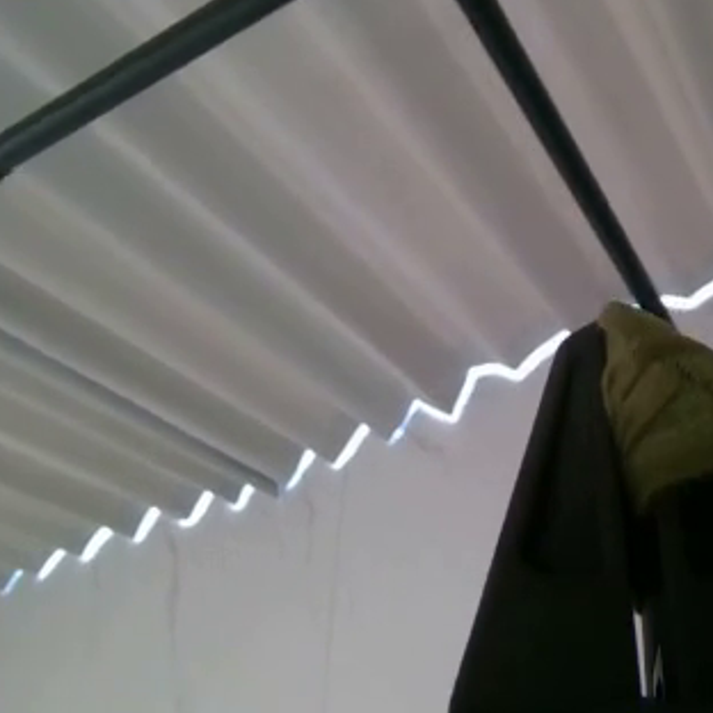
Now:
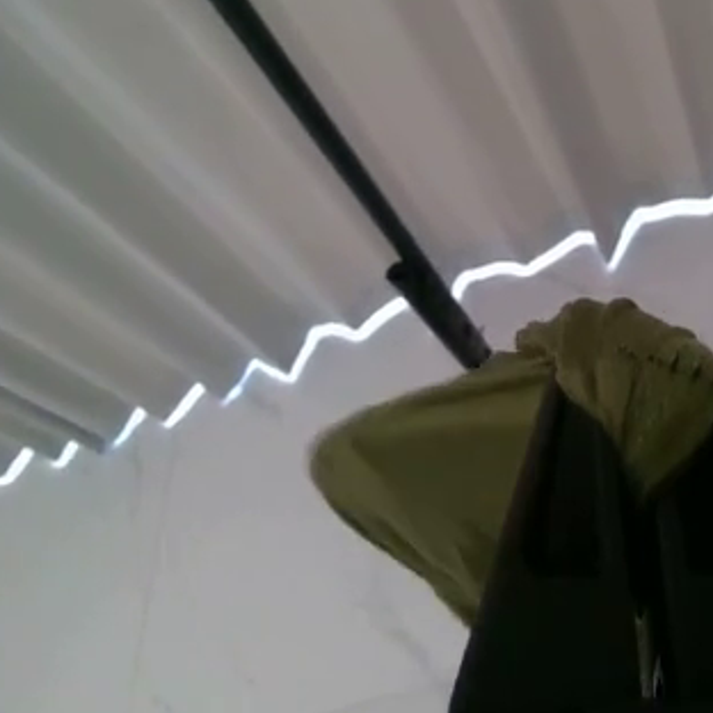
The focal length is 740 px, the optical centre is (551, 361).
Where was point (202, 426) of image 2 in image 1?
[369, 467]
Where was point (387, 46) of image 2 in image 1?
[557, 87]
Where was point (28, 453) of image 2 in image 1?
[209, 496]
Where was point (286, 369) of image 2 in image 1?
[448, 409]
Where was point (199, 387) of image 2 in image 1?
[365, 428]
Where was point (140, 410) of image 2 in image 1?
[310, 452]
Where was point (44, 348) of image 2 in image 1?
[226, 397]
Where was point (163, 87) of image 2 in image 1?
[343, 145]
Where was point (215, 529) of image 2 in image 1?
[389, 570]
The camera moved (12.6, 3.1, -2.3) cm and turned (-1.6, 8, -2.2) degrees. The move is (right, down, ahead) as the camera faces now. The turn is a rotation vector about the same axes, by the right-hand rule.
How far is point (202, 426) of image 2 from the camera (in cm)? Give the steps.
Match in image 1: (369, 467)
Lens distortion: small
Without the rotation = (369, 467) rotated by (1.6, -8, 2.2) degrees = (252, 441)
Disparity in x = 252 − 202 = 50 px
Pixels from centre = 252 − 551 = -299 px
Depth = (focal length × move right − pixels from centre × move ahead) ÷ disparity = (740 × 12.6 − (-299) × (-2.3)) ÷ 50 = (9324 − 687.7) ÷ 50 = 8636.3 ÷ 50 = 172.7 cm
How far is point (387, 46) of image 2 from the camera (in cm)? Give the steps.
Match in image 1: (557, 87)
Lens distortion: small
Without the rotation = (557, 87) rotated by (1.6, -8, 2.2) degrees = (464, 59)
Disparity in x = 464 − 387 = 77 px
Pixels from centre = 464 − 551 = -87 px
Depth = (focal length × move right − pixels from centre × move ahead) ÷ disparity = (740 × 12.6 − (-87) × (-2.3)) ÷ 77 = (9324 − 200.1) ÷ 77 = 9123.9 ÷ 77 = 118.5 cm
